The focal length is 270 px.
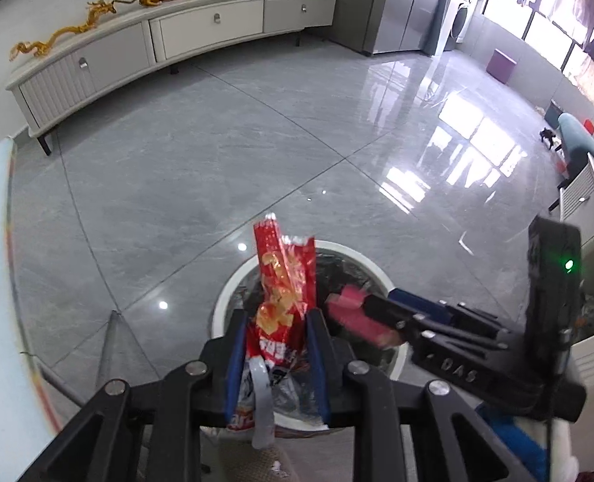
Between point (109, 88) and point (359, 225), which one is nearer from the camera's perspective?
point (359, 225)

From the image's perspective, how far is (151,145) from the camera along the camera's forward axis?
80.7 cm

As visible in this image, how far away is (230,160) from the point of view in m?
0.801

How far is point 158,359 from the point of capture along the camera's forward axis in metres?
0.493

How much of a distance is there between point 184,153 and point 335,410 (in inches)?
34.92

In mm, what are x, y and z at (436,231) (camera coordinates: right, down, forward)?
(435, -29, 767)

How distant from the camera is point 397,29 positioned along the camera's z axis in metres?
1.339

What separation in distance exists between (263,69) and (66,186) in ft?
3.417

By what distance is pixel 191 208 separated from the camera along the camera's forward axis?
69.5cm

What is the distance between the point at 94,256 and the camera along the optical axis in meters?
0.584

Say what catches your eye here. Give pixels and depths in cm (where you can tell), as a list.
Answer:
- golden dragon (59, 34)
- glossy grey tiled floor (280, 134): 89.1 cm
- long pale cabinet (174, 35): 84.5 cm
- red snack bag (283, 296): 11.4 cm

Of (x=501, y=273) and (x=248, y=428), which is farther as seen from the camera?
(x=501, y=273)

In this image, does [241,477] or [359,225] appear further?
[359,225]

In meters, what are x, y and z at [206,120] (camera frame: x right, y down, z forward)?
(-0.330, -0.453, 0.898)

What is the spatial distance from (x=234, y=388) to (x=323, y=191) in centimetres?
73.7

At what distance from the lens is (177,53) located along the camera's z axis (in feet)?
3.058

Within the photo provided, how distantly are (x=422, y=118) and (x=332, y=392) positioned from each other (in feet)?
4.489

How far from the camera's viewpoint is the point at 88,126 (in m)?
0.844
